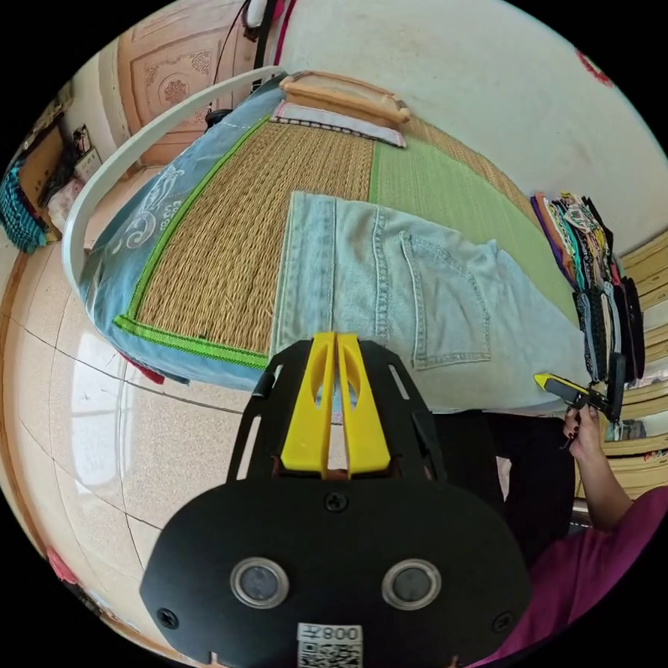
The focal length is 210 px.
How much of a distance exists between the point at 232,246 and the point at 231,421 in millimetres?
780

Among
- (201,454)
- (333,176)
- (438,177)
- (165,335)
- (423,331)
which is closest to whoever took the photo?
(165,335)

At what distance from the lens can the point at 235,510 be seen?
0.041m

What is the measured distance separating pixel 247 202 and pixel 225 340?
249 mm

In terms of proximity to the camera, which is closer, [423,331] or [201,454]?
[423,331]

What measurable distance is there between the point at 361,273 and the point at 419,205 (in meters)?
0.315

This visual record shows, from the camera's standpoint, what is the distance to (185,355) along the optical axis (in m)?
0.238

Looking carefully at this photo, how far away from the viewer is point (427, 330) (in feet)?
0.988

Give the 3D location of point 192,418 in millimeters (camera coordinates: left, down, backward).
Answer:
(621, 364, -758)

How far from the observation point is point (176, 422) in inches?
28.93

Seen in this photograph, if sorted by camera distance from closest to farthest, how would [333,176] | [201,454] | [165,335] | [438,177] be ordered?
[165,335] → [333,176] → [438,177] → [201,454]

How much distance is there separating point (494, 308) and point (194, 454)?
3.882 ft

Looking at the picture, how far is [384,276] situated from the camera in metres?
0.291

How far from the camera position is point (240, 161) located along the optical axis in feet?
1.099

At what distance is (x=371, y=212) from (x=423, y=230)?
95mm

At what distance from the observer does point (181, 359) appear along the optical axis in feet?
0.818

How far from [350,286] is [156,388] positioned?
98.9 cm

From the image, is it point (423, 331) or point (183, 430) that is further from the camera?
point (183, 430)

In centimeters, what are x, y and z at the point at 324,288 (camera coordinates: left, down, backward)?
(1.3, -6.0, -27.4)

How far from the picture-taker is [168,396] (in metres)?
0.747

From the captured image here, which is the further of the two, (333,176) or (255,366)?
(333,176)

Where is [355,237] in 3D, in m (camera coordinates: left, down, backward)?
(-0.030, -0.140, -0.287)

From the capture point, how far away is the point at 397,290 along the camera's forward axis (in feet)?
0.961
